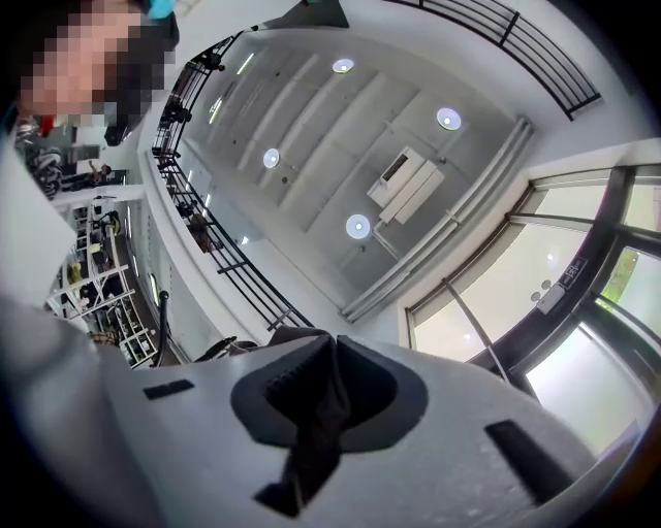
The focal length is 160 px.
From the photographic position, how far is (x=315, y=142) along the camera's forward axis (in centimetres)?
407.4

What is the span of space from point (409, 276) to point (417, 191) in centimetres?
176.6

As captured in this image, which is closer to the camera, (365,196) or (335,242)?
(365,196)

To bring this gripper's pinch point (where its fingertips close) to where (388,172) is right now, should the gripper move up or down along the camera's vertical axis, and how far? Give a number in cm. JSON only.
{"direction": "up", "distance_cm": 163.5}

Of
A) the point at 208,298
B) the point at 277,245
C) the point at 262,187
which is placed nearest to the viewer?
the point at 208,298

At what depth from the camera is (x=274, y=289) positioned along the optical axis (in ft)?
9.32

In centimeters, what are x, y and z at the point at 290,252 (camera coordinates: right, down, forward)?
(-110.6, -22.3, 419.2)

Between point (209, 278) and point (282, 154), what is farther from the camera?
point (282, 154)

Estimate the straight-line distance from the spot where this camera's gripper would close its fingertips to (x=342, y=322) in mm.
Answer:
3688

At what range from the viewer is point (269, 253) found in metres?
3.73

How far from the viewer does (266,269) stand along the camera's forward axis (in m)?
3.26

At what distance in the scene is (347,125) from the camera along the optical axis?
11.899 feet

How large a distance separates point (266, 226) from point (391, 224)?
346.9 cm

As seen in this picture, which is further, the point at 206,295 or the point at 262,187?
the point at 262,187

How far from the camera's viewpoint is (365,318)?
3.49 meters

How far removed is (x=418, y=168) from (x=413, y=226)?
4.161ft

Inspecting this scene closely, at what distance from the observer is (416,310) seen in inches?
106.69

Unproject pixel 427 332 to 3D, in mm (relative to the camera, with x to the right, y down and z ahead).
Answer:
(1447, 1095, 2018)

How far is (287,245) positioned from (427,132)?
4.79 meters

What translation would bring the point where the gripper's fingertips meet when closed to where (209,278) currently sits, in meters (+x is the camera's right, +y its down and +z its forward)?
(-1.700, 0.210, 1.748)

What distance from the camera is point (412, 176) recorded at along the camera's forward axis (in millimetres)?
2784

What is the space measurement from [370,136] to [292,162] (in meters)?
2.50

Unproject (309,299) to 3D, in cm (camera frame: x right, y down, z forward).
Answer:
(-48.9, 88.4, 342.0)

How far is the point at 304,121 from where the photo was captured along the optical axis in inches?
155.27

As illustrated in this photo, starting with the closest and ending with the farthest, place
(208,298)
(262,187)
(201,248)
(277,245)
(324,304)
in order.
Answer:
1. (208,298)
2. (201,248)
3. (324,304)
4. (277,245)
5. (262,187)

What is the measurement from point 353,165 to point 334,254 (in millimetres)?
2596

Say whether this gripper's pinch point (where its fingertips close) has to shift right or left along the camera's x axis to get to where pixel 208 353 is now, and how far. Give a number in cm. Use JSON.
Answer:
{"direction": "left", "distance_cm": 22.1}
